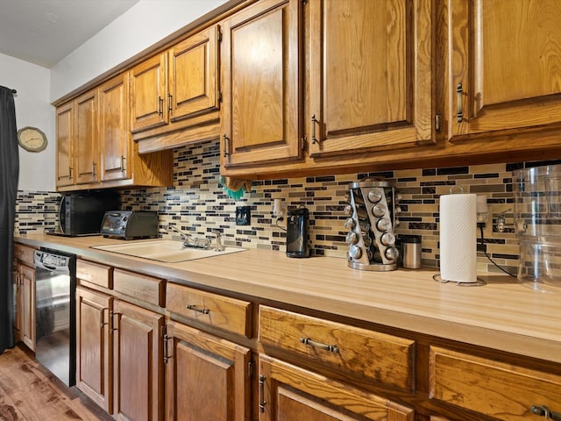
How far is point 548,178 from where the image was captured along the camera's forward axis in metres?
0.93

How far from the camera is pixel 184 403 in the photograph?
1.24 m

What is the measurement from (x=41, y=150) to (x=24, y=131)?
20 centimetres

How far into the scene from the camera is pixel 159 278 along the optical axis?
1.34m

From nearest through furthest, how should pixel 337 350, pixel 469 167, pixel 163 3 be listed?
1. pixel 337 350
2. pixel 469 167
3. pixel 163 3

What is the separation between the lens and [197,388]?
3.86 feet

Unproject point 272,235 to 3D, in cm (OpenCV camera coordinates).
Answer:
(-5, 14, 176)

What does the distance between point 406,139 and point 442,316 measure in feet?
1.87

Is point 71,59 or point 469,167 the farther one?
point 71,59

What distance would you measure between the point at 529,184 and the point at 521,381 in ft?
2.06

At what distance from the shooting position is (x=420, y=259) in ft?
3.99

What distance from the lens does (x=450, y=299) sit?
812mm

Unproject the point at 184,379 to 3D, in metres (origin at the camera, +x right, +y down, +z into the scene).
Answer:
(-0.38, 0.67, 1.23)

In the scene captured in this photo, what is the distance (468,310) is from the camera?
72 cm

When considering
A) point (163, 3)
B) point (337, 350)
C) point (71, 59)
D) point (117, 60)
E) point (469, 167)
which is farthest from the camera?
point (71, 59)

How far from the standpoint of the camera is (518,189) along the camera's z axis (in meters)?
1.00

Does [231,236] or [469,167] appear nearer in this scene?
[469,167]

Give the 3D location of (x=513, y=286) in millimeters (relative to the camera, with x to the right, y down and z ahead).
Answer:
(710, 231, 944)

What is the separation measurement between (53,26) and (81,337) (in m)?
2.16

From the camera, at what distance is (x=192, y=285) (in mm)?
1215

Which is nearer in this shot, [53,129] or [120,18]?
[120,18]

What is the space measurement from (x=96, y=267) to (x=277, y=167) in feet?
3.77

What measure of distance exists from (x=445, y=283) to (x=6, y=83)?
11.9 feet
